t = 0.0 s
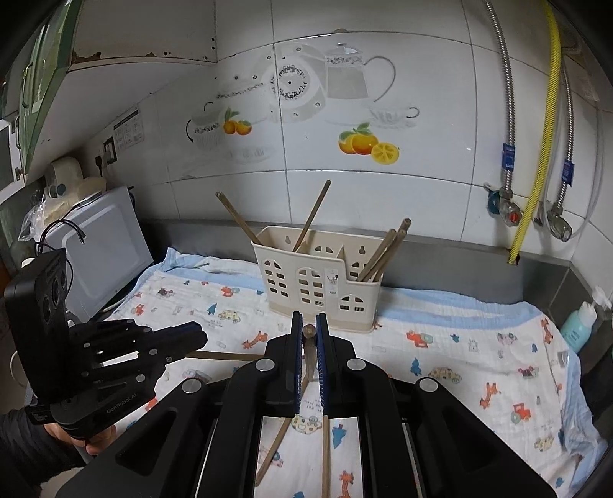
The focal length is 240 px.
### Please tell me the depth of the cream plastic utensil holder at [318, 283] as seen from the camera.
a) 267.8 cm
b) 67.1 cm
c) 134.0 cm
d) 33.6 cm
d) 33.6 cm

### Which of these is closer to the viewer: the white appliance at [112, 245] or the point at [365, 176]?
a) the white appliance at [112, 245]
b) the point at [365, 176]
b) the point at [365, 176]

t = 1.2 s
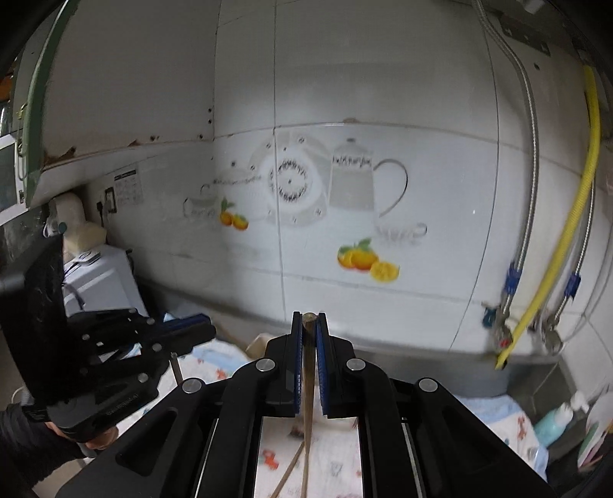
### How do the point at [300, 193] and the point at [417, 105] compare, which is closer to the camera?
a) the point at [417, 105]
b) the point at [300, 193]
a) the point at [417, 105]

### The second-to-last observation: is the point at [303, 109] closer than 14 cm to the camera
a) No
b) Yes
a) No

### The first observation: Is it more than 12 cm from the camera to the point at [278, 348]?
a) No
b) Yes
a) No

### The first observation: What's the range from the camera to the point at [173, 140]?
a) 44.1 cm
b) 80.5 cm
a) 44.1 cm

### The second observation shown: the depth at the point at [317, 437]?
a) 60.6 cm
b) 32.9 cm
b) 32.9 cm

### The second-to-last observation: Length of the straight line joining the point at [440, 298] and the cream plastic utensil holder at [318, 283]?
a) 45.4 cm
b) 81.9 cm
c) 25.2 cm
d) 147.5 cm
c) 25.2 cm

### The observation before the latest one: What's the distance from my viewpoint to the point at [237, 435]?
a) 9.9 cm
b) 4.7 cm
b) 4.7 cm

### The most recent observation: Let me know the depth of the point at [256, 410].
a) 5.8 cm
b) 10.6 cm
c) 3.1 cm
a) 5.8 cm

